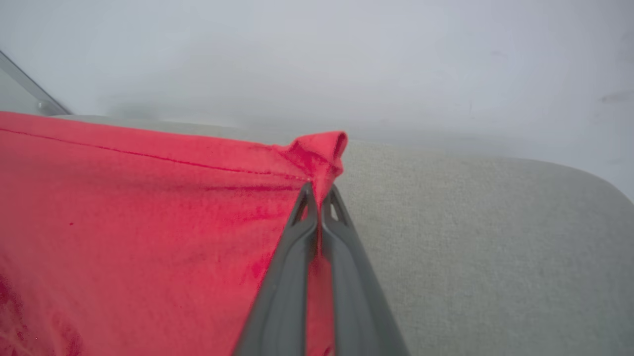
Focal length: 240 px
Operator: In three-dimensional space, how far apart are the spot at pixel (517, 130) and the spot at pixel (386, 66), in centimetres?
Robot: 28.8 cm
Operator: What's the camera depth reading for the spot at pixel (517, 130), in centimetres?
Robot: 45.4 cm
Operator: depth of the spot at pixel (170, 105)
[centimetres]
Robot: 62.2 cm
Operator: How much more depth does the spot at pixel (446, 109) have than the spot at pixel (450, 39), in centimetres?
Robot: 9.6 cm
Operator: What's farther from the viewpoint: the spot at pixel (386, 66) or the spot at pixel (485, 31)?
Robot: the spot at pixel (386, 66)
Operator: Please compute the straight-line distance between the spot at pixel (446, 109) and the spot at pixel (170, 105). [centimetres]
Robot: 65.2 cm
